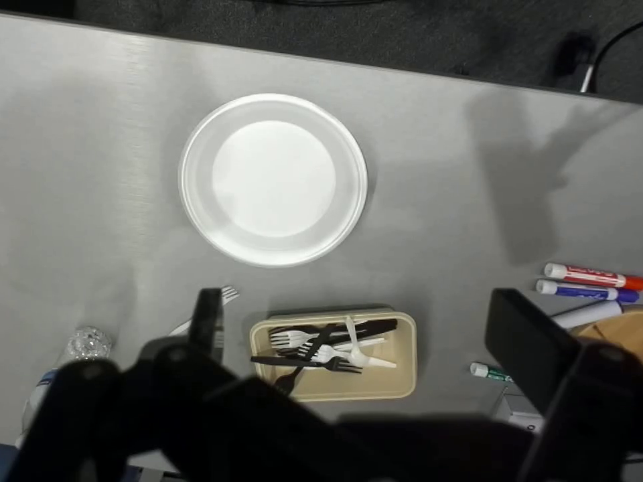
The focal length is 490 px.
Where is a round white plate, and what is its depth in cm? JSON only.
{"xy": [272, 175], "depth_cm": 60.6}
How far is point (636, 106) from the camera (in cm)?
53.6
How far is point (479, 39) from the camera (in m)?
1.270
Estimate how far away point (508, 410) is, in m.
0.732
